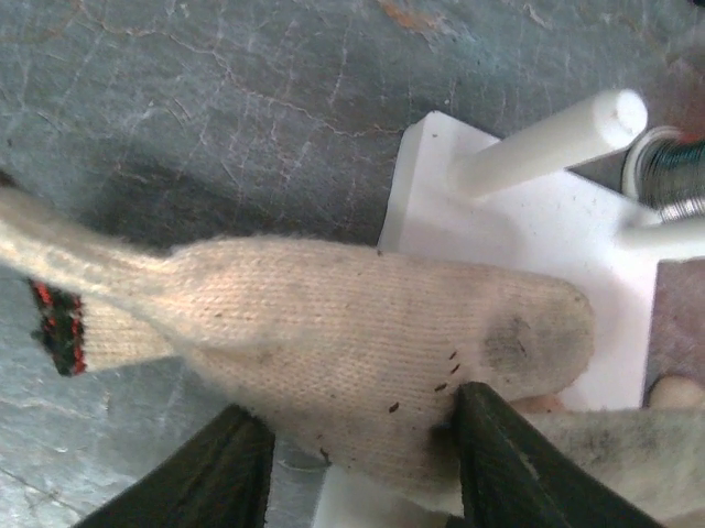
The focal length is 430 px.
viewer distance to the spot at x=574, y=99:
18.6 centimetres
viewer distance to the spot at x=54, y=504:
11.1 centimetres
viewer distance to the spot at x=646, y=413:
10.8 centimetres
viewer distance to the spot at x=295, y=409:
8.1 centimetres
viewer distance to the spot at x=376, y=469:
8.7 centimetres
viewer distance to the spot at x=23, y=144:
11.3 centimetres
